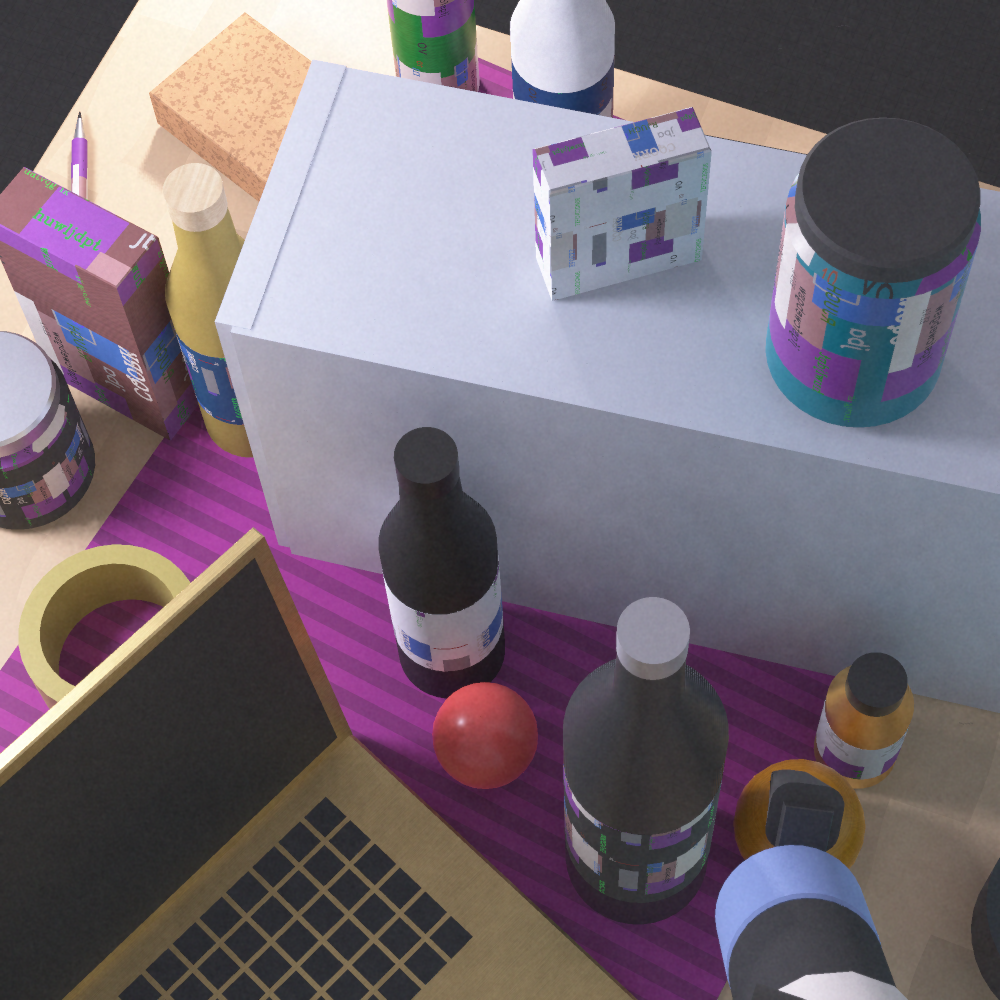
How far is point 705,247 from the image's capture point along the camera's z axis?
1039 mm

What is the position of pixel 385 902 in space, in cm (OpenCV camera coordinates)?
(-6.0, 21.2, 113.7)

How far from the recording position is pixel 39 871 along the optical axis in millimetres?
1030

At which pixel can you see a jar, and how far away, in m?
[871,271], 0.878 m

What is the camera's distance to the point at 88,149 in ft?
4.532

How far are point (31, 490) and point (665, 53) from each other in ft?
3.772

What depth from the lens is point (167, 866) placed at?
1.114 metres

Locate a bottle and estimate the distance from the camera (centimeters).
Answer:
(642, 771), 95.8 centimeters

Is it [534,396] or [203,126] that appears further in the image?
[203,126]

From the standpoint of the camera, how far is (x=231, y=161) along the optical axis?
4.393 feet

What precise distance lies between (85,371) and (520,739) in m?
0.347

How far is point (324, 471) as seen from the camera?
1.136 metres

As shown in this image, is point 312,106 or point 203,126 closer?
point 312,106

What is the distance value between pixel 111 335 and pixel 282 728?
24.3 cm

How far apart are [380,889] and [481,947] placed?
0.203ft

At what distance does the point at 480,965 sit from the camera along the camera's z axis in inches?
44.09

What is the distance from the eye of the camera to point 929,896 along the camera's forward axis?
114.3 cm

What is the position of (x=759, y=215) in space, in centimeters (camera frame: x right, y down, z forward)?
(12.6, -13.8, 104.7)

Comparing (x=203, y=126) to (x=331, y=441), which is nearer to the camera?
(x=331, y=441)
